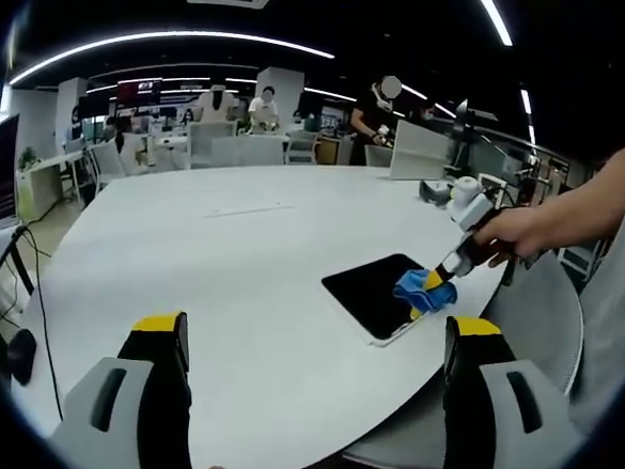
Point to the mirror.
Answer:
(371, 290)

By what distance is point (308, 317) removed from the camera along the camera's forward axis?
1.067 feet

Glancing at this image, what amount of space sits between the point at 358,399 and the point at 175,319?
22.6 cm

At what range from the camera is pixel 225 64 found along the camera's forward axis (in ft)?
11.380

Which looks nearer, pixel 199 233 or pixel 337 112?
pixel 199 233

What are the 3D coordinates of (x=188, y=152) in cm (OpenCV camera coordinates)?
(-104.2, -68.1, 160.4)

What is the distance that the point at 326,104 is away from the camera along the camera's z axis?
4361 mm

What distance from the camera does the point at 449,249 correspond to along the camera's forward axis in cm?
56.4

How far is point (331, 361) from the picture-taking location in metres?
0.257

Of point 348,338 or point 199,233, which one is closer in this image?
point 348,338

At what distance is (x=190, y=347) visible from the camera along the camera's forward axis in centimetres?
24.3

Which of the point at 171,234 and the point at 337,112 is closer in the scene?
the point at 171,234

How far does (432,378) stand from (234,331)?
0.916 ft

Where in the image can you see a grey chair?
(544, 315)

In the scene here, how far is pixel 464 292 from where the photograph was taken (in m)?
0.393

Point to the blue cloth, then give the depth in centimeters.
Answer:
[420, 290], 34.9 centimeters

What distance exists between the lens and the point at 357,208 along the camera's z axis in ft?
2.592

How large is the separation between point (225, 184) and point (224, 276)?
64.9 cm

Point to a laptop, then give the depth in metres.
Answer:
[416,150], 1.265 metres

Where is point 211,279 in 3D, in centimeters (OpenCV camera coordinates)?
(-18.4, 8.2, 37.6)

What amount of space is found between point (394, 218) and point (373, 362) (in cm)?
57.0
